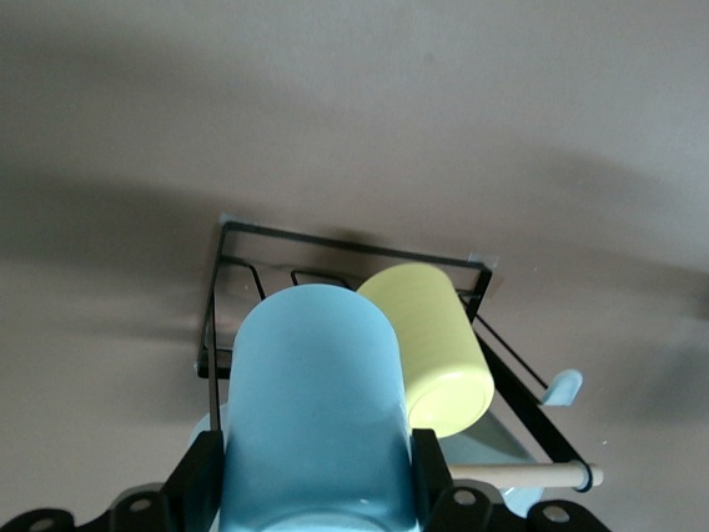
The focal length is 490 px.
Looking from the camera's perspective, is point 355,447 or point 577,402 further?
point 577,402

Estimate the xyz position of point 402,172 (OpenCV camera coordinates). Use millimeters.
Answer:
(37, -71, 371)

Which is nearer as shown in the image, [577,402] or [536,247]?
[536,247]

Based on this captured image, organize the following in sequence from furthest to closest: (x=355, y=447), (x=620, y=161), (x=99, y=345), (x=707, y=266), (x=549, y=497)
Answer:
(x=549, y=497) > (x=707, y=266) > (x=620, y=161) > (x=99, y=345) > (x=355, y=447)

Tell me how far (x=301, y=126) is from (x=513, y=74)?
0.538 ft

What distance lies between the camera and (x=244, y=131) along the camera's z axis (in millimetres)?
324

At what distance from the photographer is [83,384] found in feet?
1.227

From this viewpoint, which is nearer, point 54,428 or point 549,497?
point 54,428

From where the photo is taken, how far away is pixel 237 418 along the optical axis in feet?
0.495

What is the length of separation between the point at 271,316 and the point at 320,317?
19mm

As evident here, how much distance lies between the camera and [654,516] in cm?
76.0

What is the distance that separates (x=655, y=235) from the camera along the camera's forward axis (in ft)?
1.569

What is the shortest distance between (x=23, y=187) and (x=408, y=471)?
297 millimetres

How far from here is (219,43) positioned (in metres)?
0.296

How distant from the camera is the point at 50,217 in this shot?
1.028ft

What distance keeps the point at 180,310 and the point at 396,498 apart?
0.285 meters

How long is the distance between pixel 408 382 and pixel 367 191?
0.550ft

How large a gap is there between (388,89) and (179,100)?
14.1 cm

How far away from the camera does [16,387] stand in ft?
1.180

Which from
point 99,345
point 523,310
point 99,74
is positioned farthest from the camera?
point 523,310

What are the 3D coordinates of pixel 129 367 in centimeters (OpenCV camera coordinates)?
(-17.9, 8.1, 38.0)

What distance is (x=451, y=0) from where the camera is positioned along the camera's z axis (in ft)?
1.062

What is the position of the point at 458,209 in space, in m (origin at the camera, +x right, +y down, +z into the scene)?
(0.086, -0.047, 0.400)
